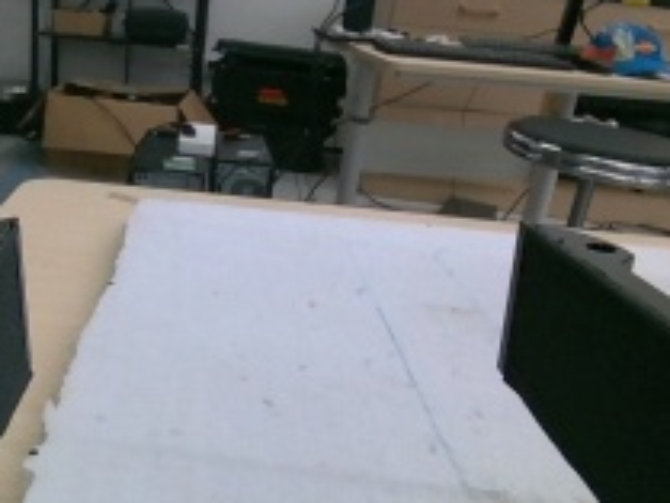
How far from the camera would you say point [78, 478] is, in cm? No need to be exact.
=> About 21 cm
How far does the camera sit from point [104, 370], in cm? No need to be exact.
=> About 27 cm
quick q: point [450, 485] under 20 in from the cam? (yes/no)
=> Yes
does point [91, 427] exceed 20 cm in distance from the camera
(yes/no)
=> Yes
